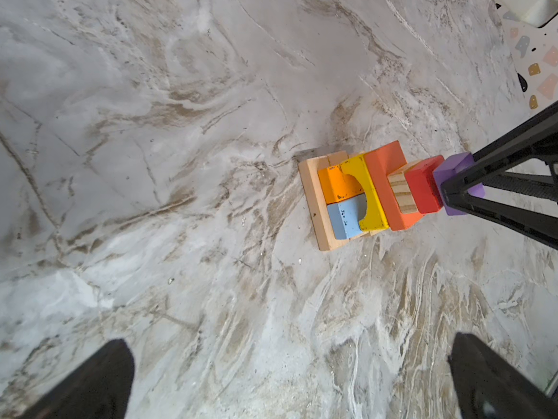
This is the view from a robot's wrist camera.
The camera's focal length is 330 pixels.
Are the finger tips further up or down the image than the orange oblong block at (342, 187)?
down
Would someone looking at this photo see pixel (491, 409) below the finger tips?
yes
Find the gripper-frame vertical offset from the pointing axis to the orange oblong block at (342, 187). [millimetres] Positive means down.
46
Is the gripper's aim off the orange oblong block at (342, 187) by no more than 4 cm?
no
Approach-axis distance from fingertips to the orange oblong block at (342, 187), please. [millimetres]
179
